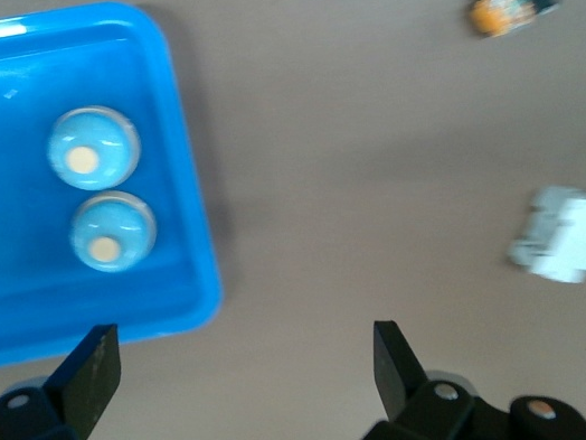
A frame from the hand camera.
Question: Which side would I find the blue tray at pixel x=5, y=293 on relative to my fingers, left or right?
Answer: left

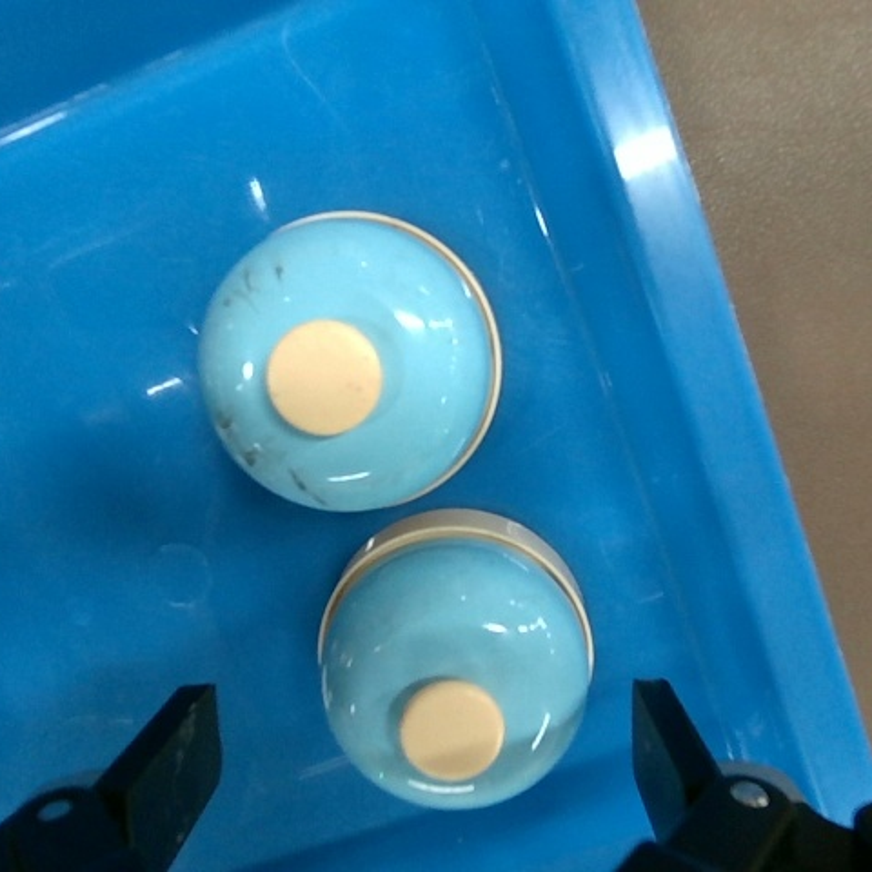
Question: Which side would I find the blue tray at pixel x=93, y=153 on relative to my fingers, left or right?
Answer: left

